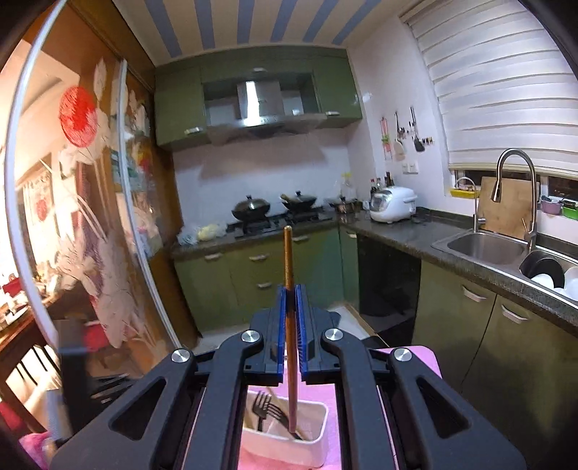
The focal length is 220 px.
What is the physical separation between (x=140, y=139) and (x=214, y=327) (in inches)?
61.85

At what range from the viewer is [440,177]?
117.6cm

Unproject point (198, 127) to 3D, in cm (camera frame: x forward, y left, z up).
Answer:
(146.7, 67.9, 86.0)

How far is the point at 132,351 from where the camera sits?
2.352 ft

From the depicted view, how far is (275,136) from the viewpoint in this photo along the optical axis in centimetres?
197.1

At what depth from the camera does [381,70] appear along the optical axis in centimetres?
133.2

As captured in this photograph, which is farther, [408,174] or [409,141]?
[408,174]

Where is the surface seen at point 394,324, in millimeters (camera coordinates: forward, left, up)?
(1113, -622, -496)

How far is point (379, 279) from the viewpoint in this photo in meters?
1.230

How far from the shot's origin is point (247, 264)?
1.603 meters

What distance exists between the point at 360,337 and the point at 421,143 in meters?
1.476

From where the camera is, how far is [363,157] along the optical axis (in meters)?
1.890

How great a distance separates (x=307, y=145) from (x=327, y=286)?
133.7 cm

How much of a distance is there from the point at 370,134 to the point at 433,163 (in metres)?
0.688

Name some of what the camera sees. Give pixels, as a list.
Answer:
- chopstick (287,260)

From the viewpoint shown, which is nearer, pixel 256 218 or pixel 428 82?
pixel 428 82

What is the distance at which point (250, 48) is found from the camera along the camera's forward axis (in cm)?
137.5

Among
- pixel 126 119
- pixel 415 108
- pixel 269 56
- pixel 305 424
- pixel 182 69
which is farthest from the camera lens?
pixel 269 56
